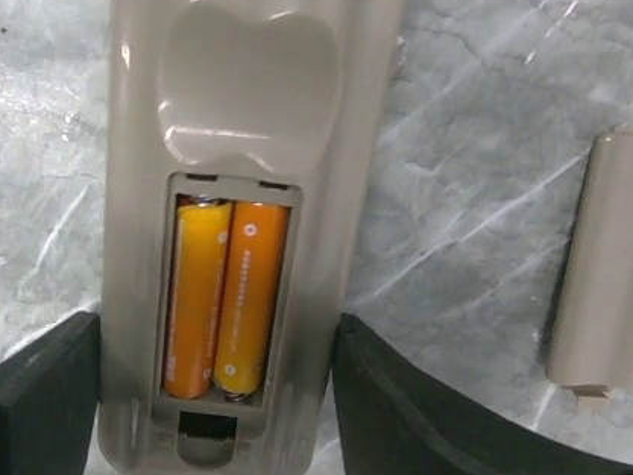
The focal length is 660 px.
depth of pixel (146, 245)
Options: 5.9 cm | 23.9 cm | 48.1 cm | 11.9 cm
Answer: 11.9 cm
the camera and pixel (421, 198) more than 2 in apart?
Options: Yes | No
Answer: Yes
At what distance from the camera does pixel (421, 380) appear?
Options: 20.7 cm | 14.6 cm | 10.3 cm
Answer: 10.3 cm
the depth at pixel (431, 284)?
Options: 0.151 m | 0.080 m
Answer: 0.151 m
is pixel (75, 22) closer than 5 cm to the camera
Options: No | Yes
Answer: No
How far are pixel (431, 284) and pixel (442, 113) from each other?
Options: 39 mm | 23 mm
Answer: 39 mm
